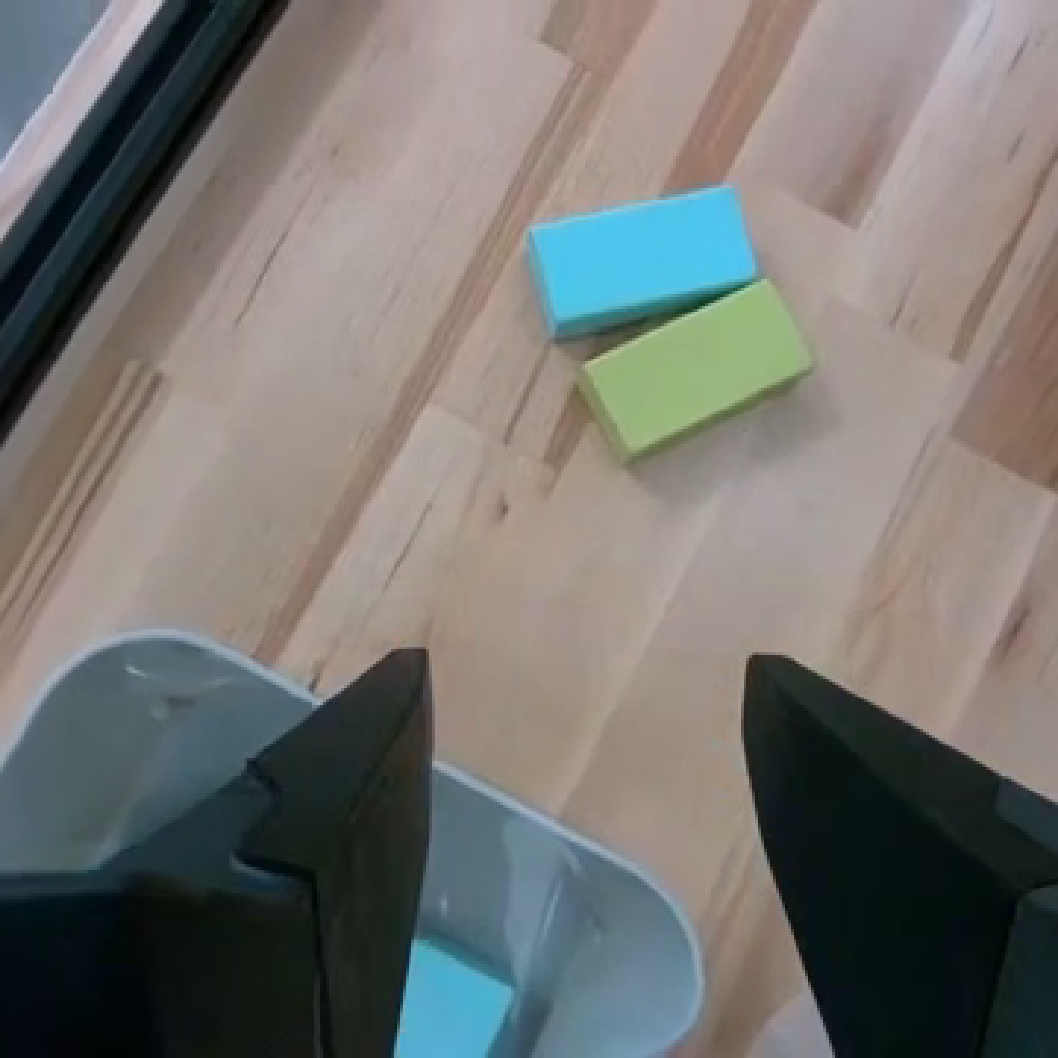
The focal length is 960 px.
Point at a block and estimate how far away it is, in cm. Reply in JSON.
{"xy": [630, 263], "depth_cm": 26.9}
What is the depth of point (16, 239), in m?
0.26
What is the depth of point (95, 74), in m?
0.27
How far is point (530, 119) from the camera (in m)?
0.29
